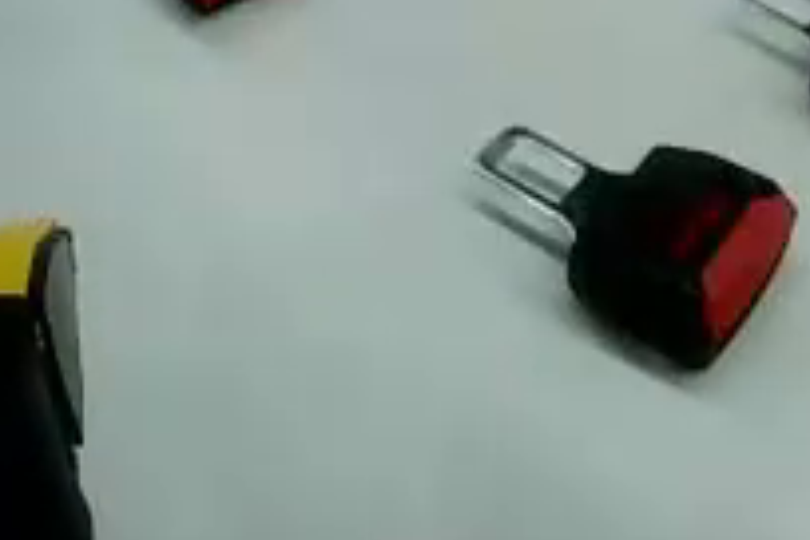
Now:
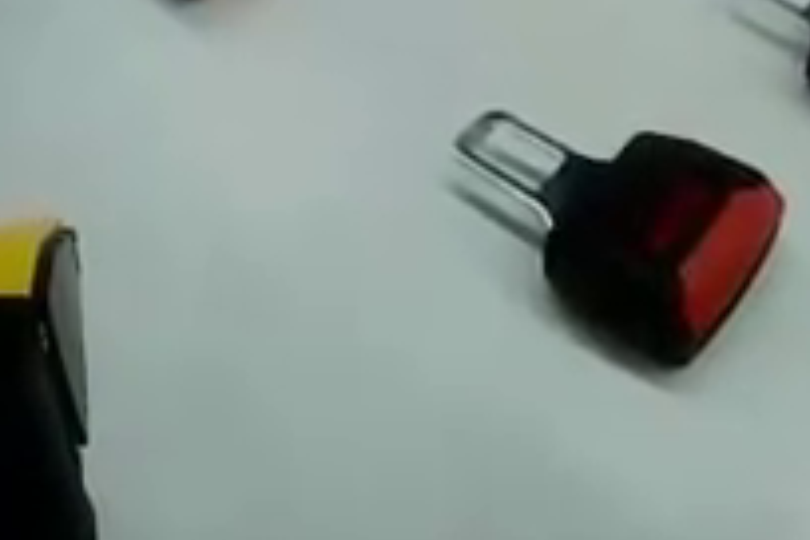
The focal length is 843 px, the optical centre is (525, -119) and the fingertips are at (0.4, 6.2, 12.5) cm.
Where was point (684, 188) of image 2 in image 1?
[703, 198]
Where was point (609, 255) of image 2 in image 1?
[632, 264]
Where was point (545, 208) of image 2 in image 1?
[568, 220]
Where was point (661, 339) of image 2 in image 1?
[683, 344]
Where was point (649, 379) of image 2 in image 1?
[670, 382]
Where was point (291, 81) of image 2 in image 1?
[308, 99]
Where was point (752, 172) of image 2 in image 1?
[766, 182]
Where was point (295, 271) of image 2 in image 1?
[316, 285]
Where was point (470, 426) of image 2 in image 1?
[495, 430]
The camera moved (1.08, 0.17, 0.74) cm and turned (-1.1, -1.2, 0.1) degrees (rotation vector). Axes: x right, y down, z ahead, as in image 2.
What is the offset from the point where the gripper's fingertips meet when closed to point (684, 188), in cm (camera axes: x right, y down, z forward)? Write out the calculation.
Same point in image 1: (703, 198)
Lens distortion: significant, but it mostly cancels in the depth
With the camera's turn undone = (703, 198) rotated by (1.1, 1.2, -0.1) degrees = (721, 181)
Parallax in x = 721 - 684 = 37 px
Pixels from centre = 721 - 525 = 196 px
Depth = (focal length * move right - pixels from centre * move ahead) / parallax = (843 * 1.08 - 196 * 0.74) / 37 = (910.44 - 145.04) / 37 = 765.4 / 37 = 20.7 cm
Right of the camera: about 4.2 cm
Down from the camera: about 8.0 cm
From the fingertips = (right, down, depth) - fingertips = (4.2, 8.0, 20.7) - (0.4, 6.2, 12.5) = (3.8, 1.8, 8.2) cm
Between the fingers? no
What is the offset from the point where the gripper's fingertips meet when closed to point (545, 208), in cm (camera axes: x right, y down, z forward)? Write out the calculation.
Same point in image 1: (568, 220)
Lens distortion: significant, but it mostly cancels in the depth
With the camera's turn undone = (568, 220) rotated by (1.1, 1.2, -0.1) degrees = (586, 202)
Parallax in x = 586 - 545 = 41 px
Pixels from centre = 586 - 525 = 61 px
Depth = (focal length * move right - pixels from centre * move ahead) / parallax = (843 * 1.08 - 61 * 0.74) / 41 = (910.44 - 45.14) / 41 = 865.3 / 41 = 21.1 cm
Right of the camera: about 0.5 cm
Down from the camera: about 8.7 cm
From the fingertips = (right, down, depth) - fingertips = (0.5, 8.7, 21.1) - (0.4, 6.2, 12.5) = (0.1, 2.5, 8.6) cm
Between the fingers? no
